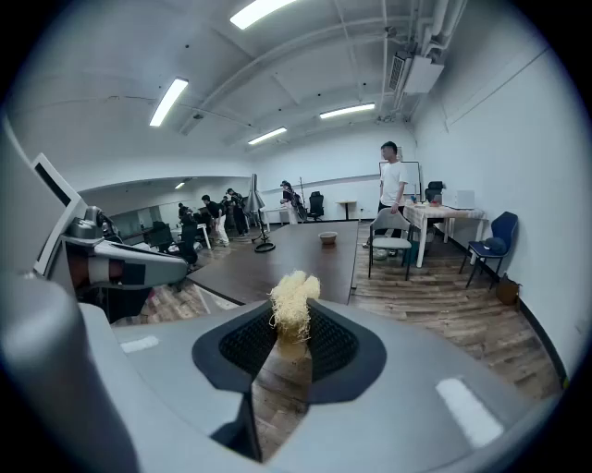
Question: What distance is point x=266, y=119 from the camera at? Answer in m. Roughly is fine.
Answer: Estimated at 3.2 m.

Question: In terms of distance from the camera, does point x=321, y=345 exceed point x=245, y=137?
Answer: No

Question: Point x=340, y=169 is how far from the camera? Answer in m. Roughly is fine.
Answer: Estimated at 4.0 m.

